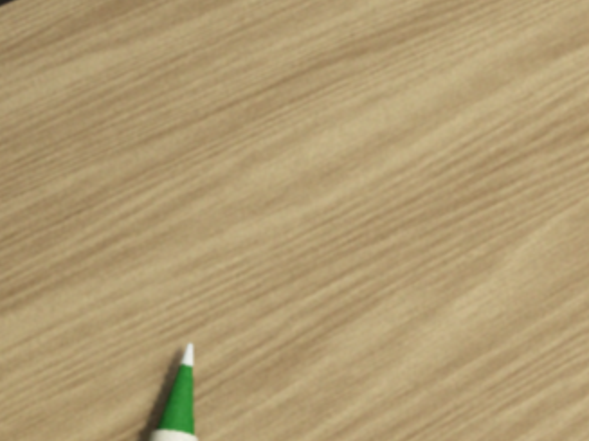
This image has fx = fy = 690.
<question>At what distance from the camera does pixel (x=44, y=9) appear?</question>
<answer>23.5cm from the camera.</answer>
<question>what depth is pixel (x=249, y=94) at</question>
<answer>Pixel (x=249, y=94) sits about 21.4cm away.</answer>
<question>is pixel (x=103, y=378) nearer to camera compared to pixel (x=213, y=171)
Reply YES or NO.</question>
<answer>YES</answer>
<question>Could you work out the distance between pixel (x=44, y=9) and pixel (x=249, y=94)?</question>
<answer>Around 8.1cm.</answer>
